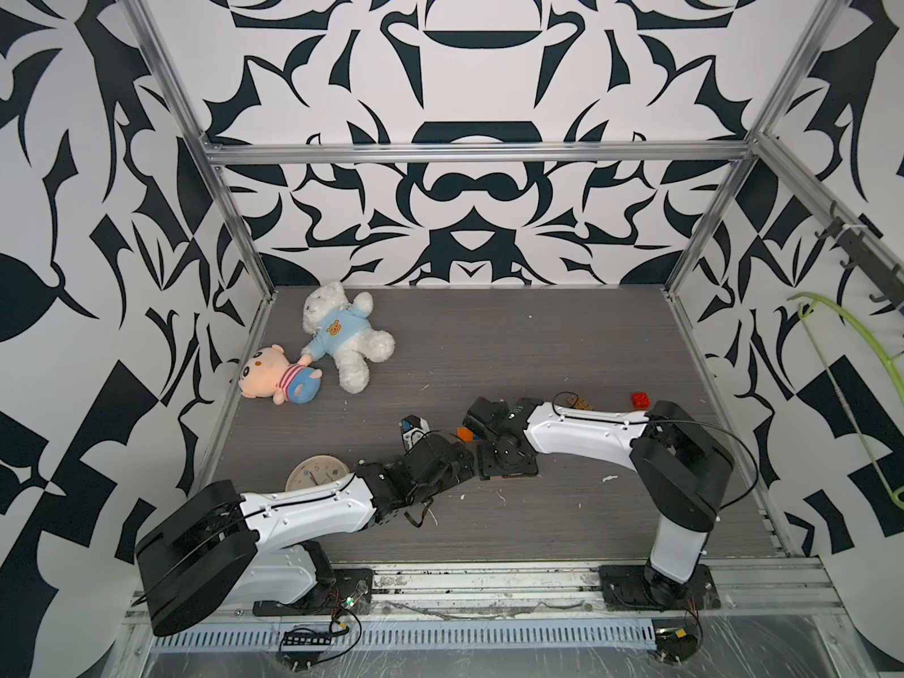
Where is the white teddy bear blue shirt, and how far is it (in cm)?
(353, 343), 101.8 cm
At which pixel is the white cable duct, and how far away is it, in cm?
(583, 633), 72.0 cm
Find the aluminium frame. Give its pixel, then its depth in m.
(400, 591), 0.763 m
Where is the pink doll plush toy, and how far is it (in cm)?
(298, 382), 94.5 cm
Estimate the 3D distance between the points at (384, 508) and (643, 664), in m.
0.505
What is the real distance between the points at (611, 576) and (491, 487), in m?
0.260
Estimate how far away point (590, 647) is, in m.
0.704
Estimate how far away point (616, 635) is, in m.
0.717
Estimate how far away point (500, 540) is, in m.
0.812
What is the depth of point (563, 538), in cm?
81.6
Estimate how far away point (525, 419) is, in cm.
64.9
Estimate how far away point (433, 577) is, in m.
0.768
